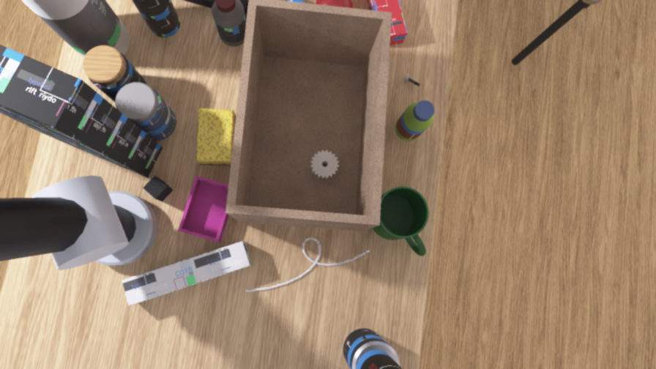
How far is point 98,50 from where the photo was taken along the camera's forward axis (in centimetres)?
67.0

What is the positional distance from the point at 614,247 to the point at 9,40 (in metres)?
2.25

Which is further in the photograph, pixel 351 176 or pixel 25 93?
pixel 351 176

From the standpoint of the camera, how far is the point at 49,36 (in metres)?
1.62

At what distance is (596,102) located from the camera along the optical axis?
5.727 feet

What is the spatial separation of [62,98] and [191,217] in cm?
32.3

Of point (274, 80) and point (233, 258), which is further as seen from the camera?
point (274, 80)

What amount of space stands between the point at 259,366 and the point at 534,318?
1212 millimetres

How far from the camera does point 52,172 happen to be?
0.75m

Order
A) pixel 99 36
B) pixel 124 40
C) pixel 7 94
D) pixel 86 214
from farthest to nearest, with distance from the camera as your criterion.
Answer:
1. pixel 124 40
2. pixel 99 36
3. pixel 86 214
4. pixel 7 94

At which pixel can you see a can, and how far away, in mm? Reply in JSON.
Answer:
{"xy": [364, 345], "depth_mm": 634}

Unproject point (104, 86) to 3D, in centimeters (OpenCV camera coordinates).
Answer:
(-32.7, -14.4, 68.1)

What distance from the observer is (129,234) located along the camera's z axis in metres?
0.70

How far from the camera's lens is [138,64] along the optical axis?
2.593 feet

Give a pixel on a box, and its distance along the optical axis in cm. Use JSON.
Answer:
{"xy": [186, 273], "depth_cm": 70.6}

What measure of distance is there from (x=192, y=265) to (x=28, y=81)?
34.4 cm

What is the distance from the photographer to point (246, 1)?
0.80 m

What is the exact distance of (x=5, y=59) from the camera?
0.47 m

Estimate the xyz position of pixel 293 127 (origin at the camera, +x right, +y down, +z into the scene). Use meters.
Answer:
(-0.059, -0.097, 0.791)

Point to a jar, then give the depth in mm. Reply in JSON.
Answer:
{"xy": [110, 70], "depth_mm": 667}
